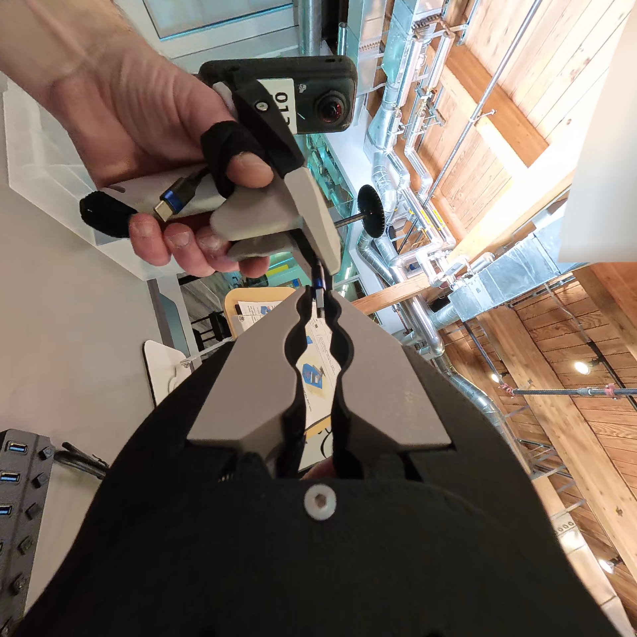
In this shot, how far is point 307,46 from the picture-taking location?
12.499ft

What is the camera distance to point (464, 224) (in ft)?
10.98

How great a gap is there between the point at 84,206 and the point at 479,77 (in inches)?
134.78

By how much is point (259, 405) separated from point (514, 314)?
377.2 cm

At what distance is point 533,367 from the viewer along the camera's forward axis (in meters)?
2.91

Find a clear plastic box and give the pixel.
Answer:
(51,165)

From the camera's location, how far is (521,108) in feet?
7.49

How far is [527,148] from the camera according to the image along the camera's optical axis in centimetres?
216.9

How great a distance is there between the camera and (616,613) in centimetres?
250.0

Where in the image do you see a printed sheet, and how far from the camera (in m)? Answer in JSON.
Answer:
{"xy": [313, 375], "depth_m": 0.610}

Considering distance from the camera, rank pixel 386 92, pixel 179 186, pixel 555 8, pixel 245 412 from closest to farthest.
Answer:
pixel 245 412 → pixel 179 186 → pixel 555 8 → pixel 386 92

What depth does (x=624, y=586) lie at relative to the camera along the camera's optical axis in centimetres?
309.6

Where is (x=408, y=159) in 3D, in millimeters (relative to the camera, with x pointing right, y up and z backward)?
(1177, 2086, -3504)

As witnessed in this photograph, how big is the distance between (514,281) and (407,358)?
7.666 ft

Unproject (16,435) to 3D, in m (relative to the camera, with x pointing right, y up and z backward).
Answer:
(-0.247, -0.096, -0.218)

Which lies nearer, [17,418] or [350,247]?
[17,418]

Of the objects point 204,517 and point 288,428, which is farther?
point 288,428

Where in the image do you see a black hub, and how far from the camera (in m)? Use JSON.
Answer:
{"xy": [20, 489], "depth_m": 0.207}

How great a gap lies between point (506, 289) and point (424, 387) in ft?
7.93

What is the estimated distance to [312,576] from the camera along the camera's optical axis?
0.135 feet
